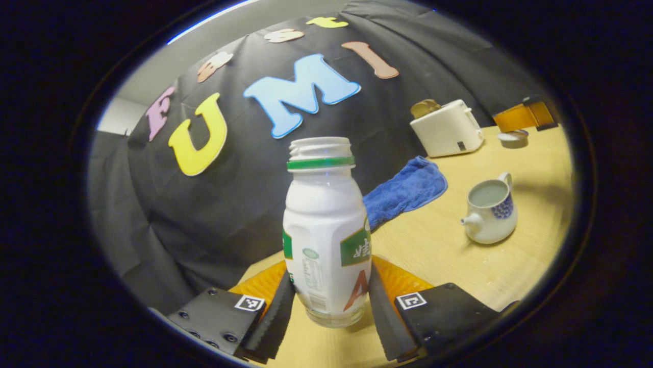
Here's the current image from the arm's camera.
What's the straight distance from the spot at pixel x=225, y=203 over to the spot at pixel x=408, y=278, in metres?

0.616 m

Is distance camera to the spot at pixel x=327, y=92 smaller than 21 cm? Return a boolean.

false

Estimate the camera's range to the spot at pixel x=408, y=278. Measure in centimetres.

8.5 cm

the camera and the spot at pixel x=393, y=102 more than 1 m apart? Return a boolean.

false

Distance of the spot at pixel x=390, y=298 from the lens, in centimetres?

6.6 cm

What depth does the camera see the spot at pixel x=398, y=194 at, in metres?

0.398 m

